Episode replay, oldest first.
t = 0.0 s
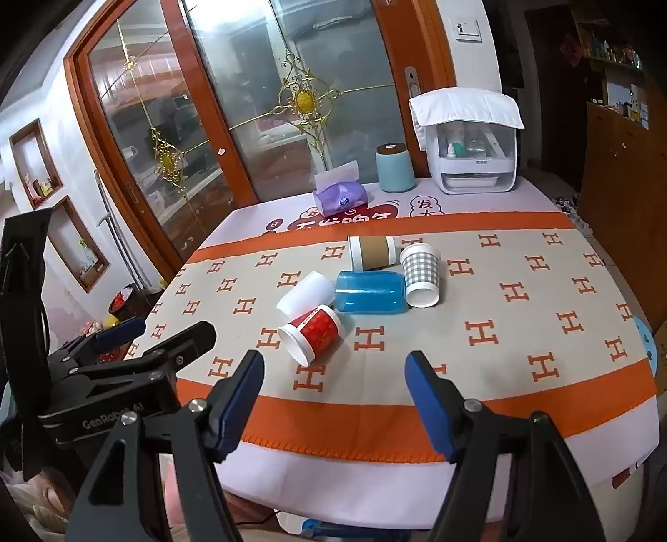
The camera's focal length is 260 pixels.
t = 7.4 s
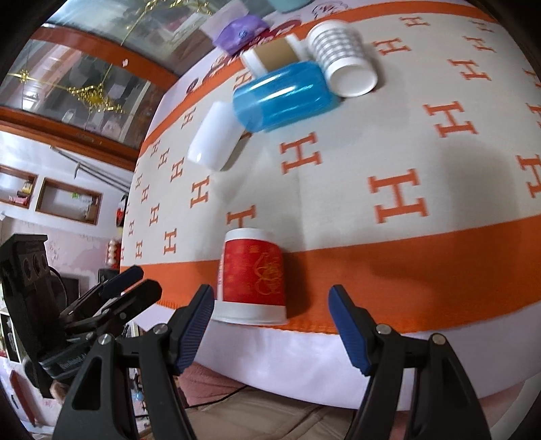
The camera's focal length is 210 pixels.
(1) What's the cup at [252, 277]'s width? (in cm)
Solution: 5.5 cm.
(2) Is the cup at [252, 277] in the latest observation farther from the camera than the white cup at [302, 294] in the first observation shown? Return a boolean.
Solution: False
